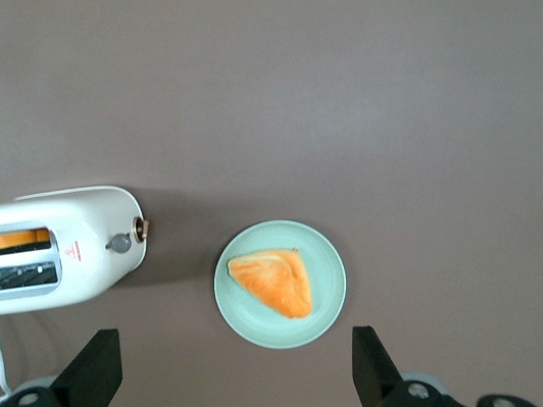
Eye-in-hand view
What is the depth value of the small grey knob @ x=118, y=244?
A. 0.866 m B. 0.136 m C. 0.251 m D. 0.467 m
D.
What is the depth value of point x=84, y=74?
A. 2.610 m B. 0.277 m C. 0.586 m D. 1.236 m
C.
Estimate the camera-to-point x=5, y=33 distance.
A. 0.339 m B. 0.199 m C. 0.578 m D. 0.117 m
C.
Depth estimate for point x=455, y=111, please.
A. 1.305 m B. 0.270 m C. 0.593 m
C.
